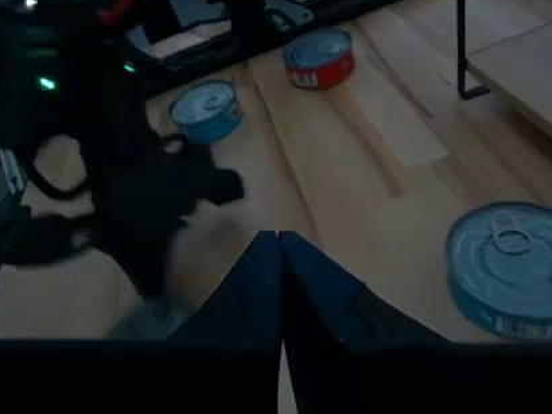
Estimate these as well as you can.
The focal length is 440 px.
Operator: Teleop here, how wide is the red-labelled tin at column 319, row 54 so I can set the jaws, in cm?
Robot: 8.1
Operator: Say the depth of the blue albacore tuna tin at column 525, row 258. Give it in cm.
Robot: 27.0
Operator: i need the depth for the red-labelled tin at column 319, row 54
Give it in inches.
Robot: 20.6
